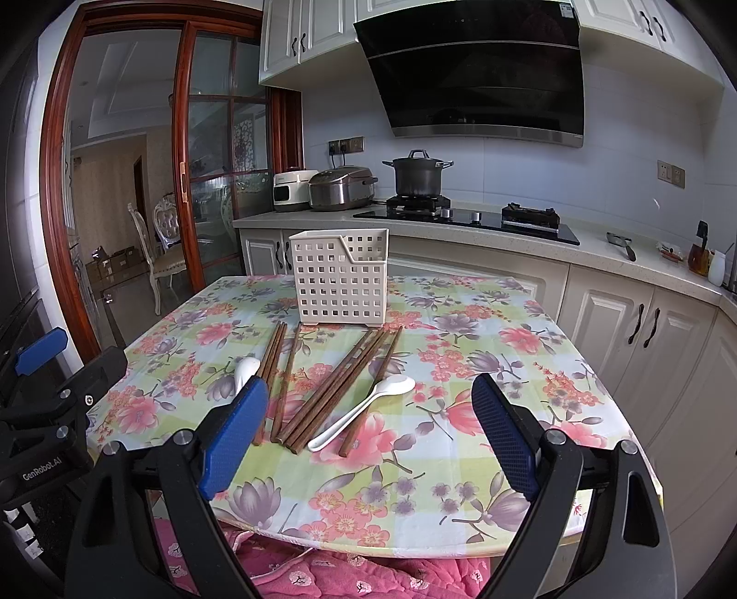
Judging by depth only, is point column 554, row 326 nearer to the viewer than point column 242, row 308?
yes
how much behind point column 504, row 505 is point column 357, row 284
Estimated 25 centimetres.
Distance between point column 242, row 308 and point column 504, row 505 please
Approximately 57 centimetres.
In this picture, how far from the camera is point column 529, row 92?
About 75 centimetres.
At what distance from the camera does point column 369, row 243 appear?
Point column 369, row 243 sits about 48 centimetres away.
